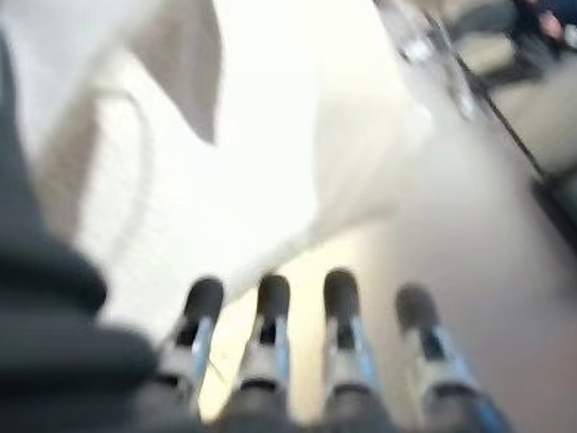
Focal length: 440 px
The camera sees pixel (329, 160) at a depth of 0.57 meters.
The distance between the lens and pixel (397, 382) is 0.95 meters.
From the lens, pixel (220, 253) is about 0.42 meters away.
Of pixel (300, 365) and pixel (230, 253), the camera is closer to pixel (230, 253).
